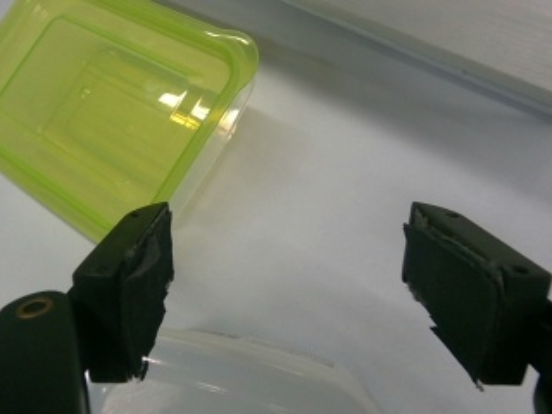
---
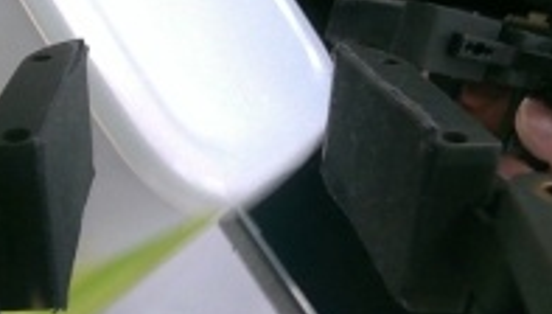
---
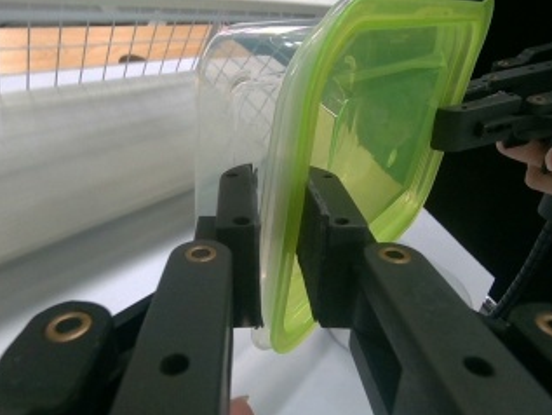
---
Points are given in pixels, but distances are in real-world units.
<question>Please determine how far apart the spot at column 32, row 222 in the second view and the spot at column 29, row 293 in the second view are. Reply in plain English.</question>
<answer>About 1.1 cm, straight-line.</answer>
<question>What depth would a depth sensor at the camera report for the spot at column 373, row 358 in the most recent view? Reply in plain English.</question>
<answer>7.7 cm, roughly.</answer>
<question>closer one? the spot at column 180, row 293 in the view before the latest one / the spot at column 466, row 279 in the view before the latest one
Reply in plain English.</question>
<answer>Looks like the spot at column 466, row 279 in the view before the latest one.</answer>
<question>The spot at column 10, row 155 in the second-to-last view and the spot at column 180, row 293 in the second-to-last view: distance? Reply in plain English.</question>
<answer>Close to 51.1 cm.</answer>
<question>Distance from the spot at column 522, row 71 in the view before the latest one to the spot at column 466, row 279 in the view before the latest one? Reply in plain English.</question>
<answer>18.9 cm</answer>
